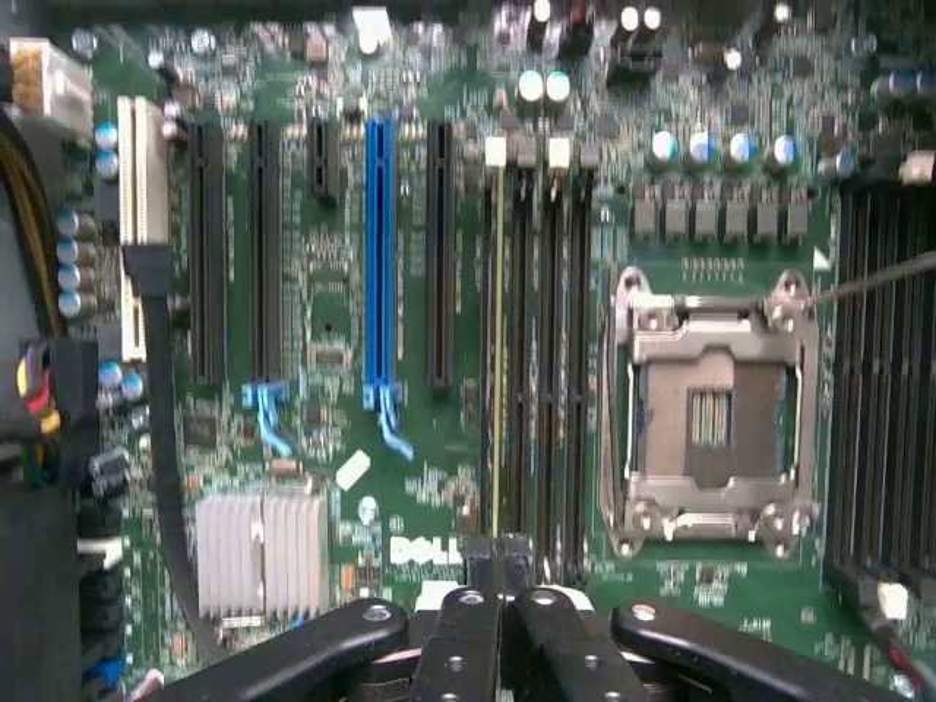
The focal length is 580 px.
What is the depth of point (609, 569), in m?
0.208
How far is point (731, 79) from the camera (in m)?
0.198
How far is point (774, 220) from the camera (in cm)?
19.4
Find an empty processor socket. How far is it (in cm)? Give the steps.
Position in the image: (711, 410)
Endpoints: (708, 538), (710, 298)
Size in the image = sqrt((710 - 708)^2 + (538 - 298)^2) = 240 px
True size: about 8.4 cm
Depth = focal length * true size / size in the image = 580 * 8.4 / 240 = 20.3 cm
